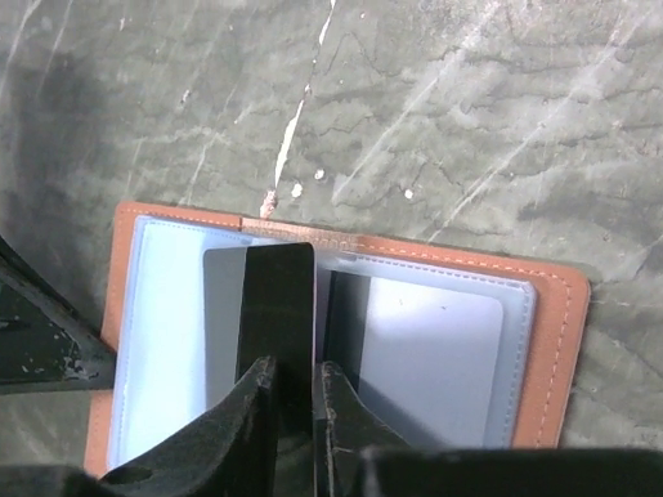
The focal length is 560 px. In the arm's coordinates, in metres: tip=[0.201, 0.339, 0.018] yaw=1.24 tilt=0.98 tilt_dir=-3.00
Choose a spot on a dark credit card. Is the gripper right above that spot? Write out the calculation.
Dark credit card: at (277, 299)
Spot straight below the gripper: (327, 369)
Gap right in the picture ≈ -0.006 m
Gap up in the picture ≈ 0.020 m
Picture right, in the arm's axes = (cos(yaw), sin(yaw)) = (cos(1.24), sin(1.24)) = (0.325, 0.946)
Picture up, in the arm's axes = (-sin(yaw), cos(yaw)) = (-0.946, 0.325)
Move = gap right * picture right + gap up * picture up = -0.006 * (0.325, 0.946) + 0.020 * (-0.946, 0.325) = (-0.021, 0.001) m
New position = tip + move = (0.201, 0.339) + (-0.021, 0.001) = (0.180, 0.340) m
Distance to move = sqrt((-0.021)^2 + 0.001^2) = 0.021 m
Lined up (within 0.02 m)? 0.021 >= 0.02, so no
